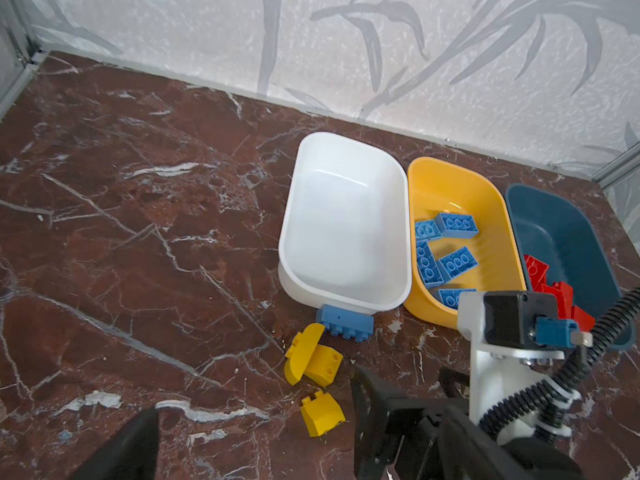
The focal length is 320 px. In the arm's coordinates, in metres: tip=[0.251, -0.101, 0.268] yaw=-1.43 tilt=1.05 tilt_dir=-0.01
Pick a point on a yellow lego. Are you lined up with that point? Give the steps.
Yellow lego: pixel (323, 414)
Spot straight below the gripper: (225, 454)
Error right in the picture ≈ 0.090 m
Error up in the picture ≈ 0.032 m
Picture right, in the arm's axes = (cos(yaw), sin(yaw)) = (cos(-1.43), sin(-1.43)) = (0.140, -0.990)
Picture up, in the arm's axes = (-sin(yaw), cos(yaw)) = (0.990, 0.140)
Move = error right × picture right + error up × picture up = 0.090 × (0.140, -0.990) + 0.032 × (0.990, 0.140) = (0.044, -0.085) m
Target = tip + move = (0.251, -0.101) + (0.044, -0.085) = (0.295, -0.186) m
Distance to move = √(0.044² + (-0.085)²) = 0.096 m
Lined up (within 0.02 m)? 0.096 ≥ 0.02, so no
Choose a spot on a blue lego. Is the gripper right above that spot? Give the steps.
Blue lego: pixel (348, 324)
Spot straight below the gripper: (225, 454)
Error right in the picture ≈ 0.124 m
Error up in the picture ≈ 0.121 m
Picture right, in the arm's axes = (cos(yaw), sin(yaw)) = (cos(-1.43), sin(-1.43)) = (0.140, -0.990)
Picture up, in the arm's axes = (-sin(yaw), cos(yaw)) = (0.990, 0.140)
Move = error right × picture right + error up × picture up = 0.124 × (0.140, -0.990) + 0.121 × (0.990, 0.140) = (0.137, -0.106) m
Target = tip + move = (0.251, -0.101) + (0.137, -0.106) = (0.388, -0.207) m
Distance to move = √(0.137² + (-0.106)²) = 0.173 m
Lined up (within 0.02 m)? 0.173 ≥ 0.02, so no
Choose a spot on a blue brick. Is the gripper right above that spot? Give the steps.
Blue brick: pixel (458, 261)
Spot straight below the gripper: (225, 454)
Error right in the picture ≈ 0.308 m
Error up in the picture ≈ 0.225 m
Picture right, in the arm's axes = (cos(yaw), sin(yaw)) = (cos(-1.43), sin(-1.43)) = (0.140, -0.990)
Picture up, in the arm's axes = (-sin(yaw), cos(yaw)) = (0.990, 0.140)
Move = error right × picture right + error up × picture up = 0.308 × (0.140, -0.990) + 0.225 × (0.990, 0.140) = (0.266, -0.273) m
Target = tip + move = (0.251, -0.101) + (0.266, -0.273) = (0.517, -0.374) m
Distance to move = √(0.266² + (-0.273)²) = 0.381 m
Lined up (within 0.02 m)? 0.381 ≥ 0.02, so no
